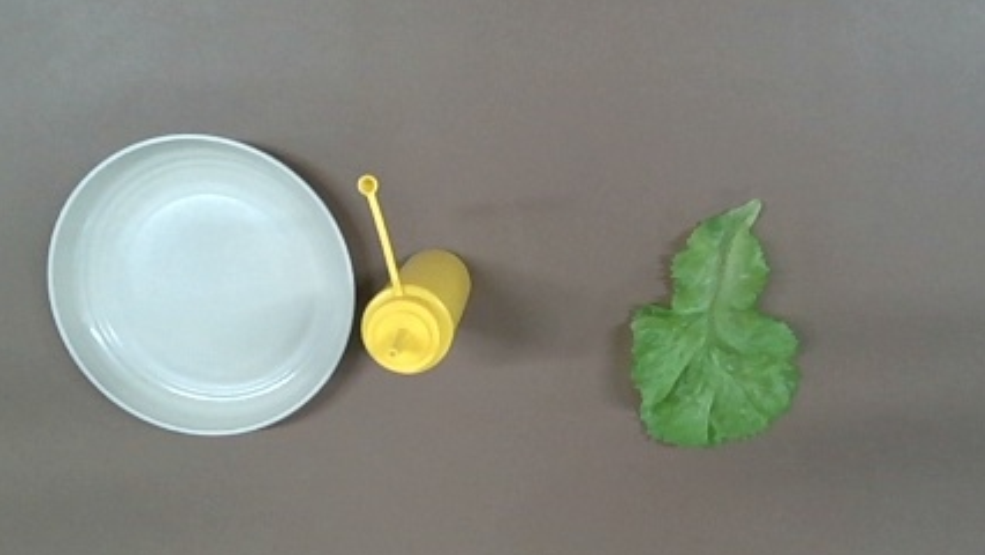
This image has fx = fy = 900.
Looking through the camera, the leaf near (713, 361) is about 59.9 cm away.
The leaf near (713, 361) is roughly 9.0 cm across.
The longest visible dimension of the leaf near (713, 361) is 13.7 cm.
